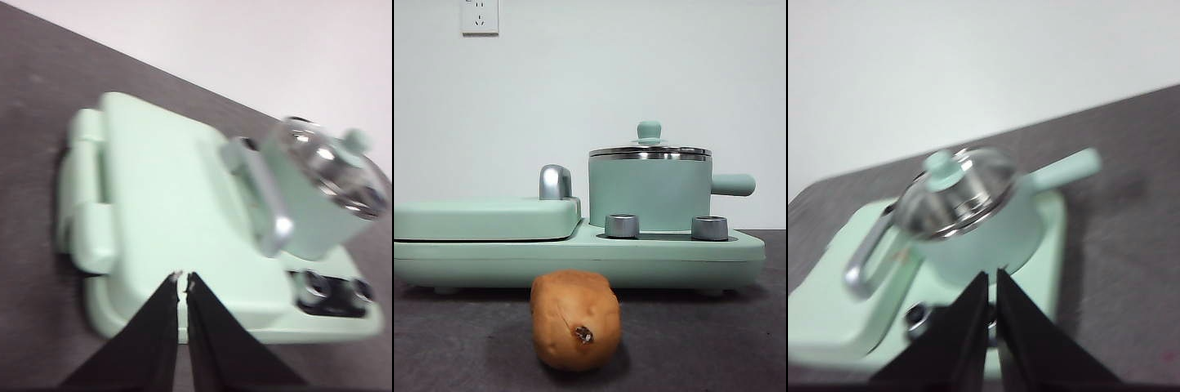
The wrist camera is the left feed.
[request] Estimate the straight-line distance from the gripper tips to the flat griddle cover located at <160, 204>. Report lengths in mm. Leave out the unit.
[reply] 186
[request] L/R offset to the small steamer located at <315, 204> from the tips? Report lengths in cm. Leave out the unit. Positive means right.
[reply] +13.6
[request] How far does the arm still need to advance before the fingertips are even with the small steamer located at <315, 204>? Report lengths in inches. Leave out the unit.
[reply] 9.8
